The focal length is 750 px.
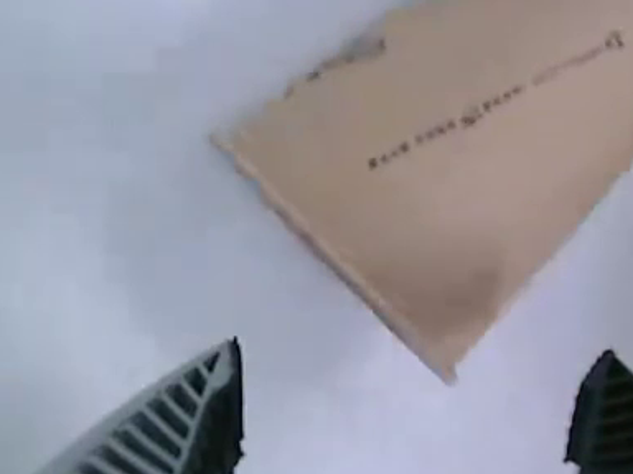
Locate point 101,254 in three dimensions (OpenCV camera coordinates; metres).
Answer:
(-0.055, 0.004, 0.188)

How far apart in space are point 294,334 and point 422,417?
0.131ft

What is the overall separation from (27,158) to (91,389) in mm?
63

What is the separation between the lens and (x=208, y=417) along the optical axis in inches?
4.49

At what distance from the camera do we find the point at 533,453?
200 millimetres

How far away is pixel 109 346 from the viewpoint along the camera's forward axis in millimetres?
194

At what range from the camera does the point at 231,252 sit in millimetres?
188

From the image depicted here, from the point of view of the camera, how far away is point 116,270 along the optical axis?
7.44 inches

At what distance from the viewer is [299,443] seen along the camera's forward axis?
7.88 inches

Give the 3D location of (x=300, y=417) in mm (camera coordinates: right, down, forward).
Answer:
(-4, 47, 198)

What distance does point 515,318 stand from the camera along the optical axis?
0.625ft

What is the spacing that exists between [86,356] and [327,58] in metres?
0.098

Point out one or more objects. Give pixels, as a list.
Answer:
- paper cup [485, 140]

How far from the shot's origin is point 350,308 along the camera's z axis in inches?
7.50

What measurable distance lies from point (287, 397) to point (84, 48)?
3.98 inches
